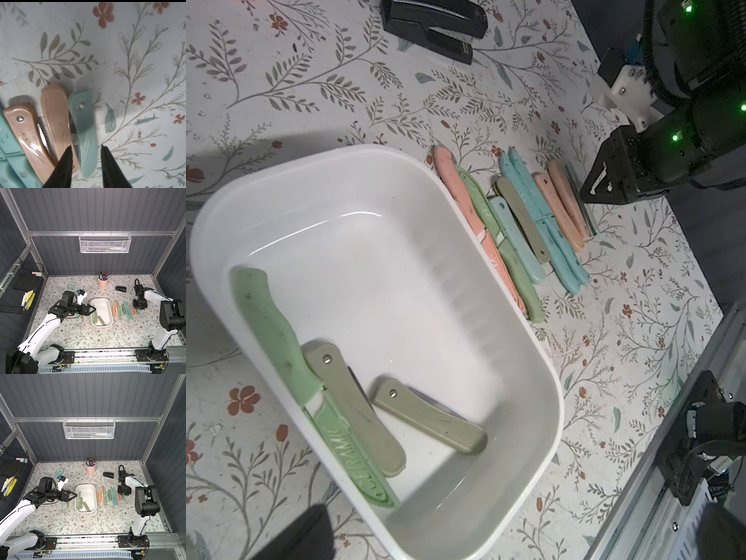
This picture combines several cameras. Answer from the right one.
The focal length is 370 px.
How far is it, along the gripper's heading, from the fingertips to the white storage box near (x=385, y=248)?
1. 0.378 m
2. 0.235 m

2

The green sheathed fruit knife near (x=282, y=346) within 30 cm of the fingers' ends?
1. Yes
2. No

1

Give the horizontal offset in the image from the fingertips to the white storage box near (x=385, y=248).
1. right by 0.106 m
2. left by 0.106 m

2

